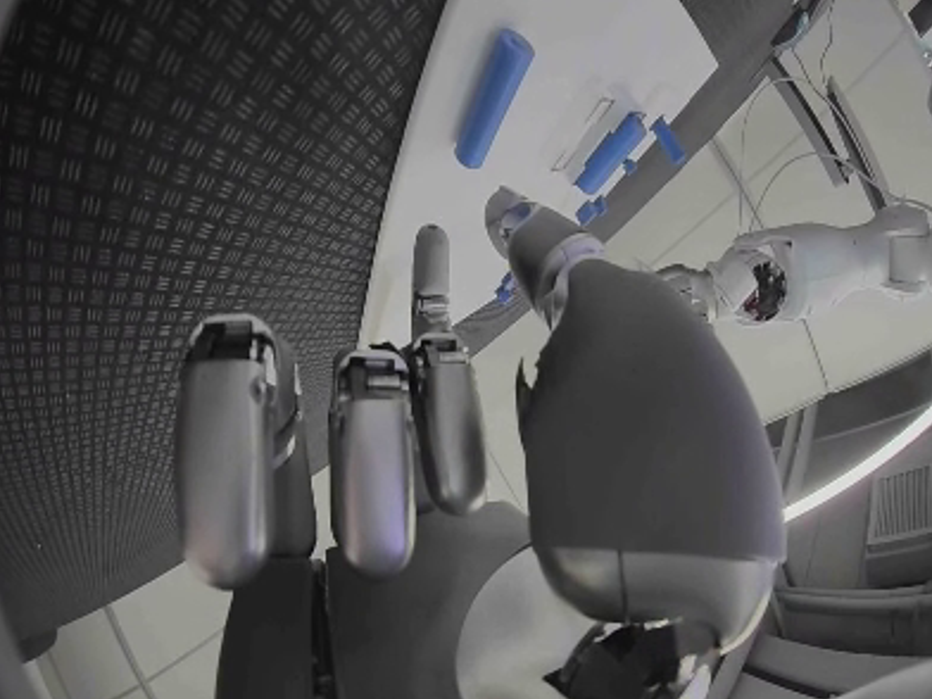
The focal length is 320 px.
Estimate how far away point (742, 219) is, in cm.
114.0
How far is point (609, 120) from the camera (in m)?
0.19
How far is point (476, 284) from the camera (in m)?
0.34
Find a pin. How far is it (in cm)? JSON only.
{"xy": [493, 96], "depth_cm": 10.3}
